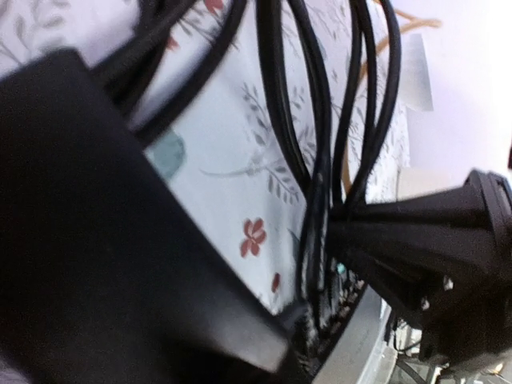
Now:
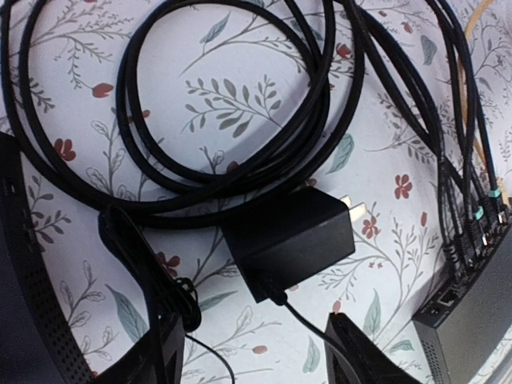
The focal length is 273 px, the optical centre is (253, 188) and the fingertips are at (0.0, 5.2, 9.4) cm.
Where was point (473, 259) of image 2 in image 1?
[327, 322]
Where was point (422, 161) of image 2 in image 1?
[283, 199]
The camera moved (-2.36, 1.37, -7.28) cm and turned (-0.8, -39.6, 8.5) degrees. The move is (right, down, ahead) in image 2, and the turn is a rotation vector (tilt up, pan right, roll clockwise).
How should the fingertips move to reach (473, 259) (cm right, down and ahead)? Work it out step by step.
Same point in image 1: (327, 322)
Lens distortion: too large to triangulate
Depth by eye: about 14.9 cm
Right of the camera: about 15.9 cm
Down from the camera: about 5.2 cm
Offset = (right, down, depth) - fingertips = (15.9, 5.2, 14.9) - (0.0, 5.2, 9.4) = (15.9, 0.0, 5.5) cm
If I closed now, would that point be between the fingertips? no
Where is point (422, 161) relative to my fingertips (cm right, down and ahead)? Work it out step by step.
Same point in image 1: (283, 199)
Lens distortion: too large to triangulate
Depth by eye: about 16.0 cm
Right of the camera: about 11.4 cm
Down from the camera: about -1.8 cm
Offset = (right, down, depth) - fingertips = (11.4, -1.8, 16.0) - (0.0, 5.2, 9.4) = (11.4, -7.0, 6.6) cm
If I closed now, would that point be between the fingertips? no
